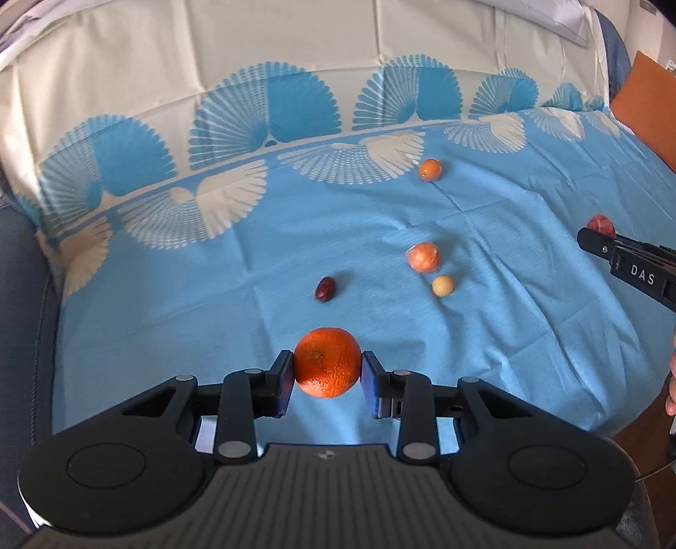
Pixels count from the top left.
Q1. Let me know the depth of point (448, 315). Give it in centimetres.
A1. I'd estimate 34.3 cm.

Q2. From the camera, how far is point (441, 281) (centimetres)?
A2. I'd estimate 34.9 cm.

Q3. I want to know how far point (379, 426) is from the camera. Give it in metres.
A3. Approximately 0.275 m.

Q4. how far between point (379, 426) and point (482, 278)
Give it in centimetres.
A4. Just about 22.7 cm.

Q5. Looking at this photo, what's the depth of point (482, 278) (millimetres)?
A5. Roughly 370 mm.

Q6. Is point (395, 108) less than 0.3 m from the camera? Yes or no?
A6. no

